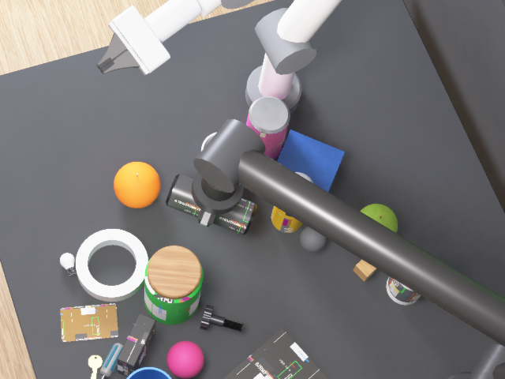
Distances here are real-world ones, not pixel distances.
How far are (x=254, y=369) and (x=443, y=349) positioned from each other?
0.303 metres

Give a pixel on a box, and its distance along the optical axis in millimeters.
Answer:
(136,345), 1640 millimeters

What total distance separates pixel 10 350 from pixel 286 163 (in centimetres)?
87.1

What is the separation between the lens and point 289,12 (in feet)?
5.535

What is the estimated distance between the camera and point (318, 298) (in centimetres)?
178.7

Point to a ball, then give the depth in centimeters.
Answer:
(312, 240), 178.1 centimeters

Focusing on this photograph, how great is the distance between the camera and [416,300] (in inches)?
70.46

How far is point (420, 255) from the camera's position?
1435 mm

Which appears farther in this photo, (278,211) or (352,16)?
(352,16)

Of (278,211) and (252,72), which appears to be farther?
(252,72)

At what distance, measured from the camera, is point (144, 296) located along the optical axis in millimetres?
1718

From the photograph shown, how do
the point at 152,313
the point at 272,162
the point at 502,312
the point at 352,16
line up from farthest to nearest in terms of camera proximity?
the point at 352,16 > the point at 152,313 > the point at 272,162 > the point at 502,312

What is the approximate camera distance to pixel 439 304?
1.428m

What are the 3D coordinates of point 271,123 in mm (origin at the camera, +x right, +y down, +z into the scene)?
(29, -103, 1761)

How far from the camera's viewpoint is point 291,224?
1.785 metres

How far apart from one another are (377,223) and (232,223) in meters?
0.317

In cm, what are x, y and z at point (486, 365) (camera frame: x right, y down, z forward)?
(32.7, 24.5, 156.7)

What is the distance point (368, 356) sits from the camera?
1758mm

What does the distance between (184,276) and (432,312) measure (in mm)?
426
